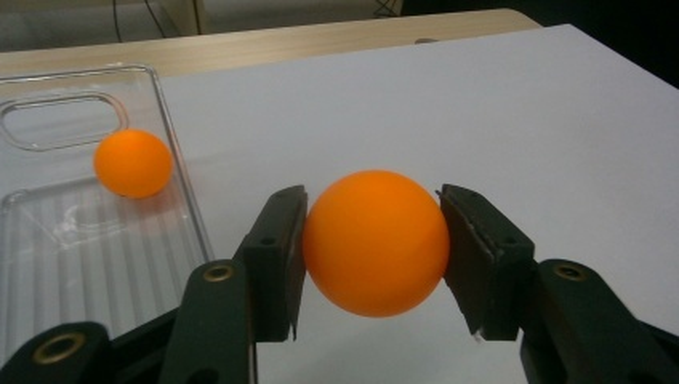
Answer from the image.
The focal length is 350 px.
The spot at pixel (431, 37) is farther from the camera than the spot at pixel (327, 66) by 125mm.
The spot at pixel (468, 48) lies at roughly 420mm from the camera.
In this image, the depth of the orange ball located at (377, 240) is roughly 74mm.
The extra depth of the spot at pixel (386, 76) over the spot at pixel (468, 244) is 273mm.
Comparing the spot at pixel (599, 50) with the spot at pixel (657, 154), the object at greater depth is the spot at pixel (599, 50).
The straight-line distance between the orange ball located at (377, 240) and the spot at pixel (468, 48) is 419mm.
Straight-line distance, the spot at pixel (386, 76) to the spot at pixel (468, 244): 303mm.
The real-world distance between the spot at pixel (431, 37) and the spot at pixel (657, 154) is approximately 286mm.
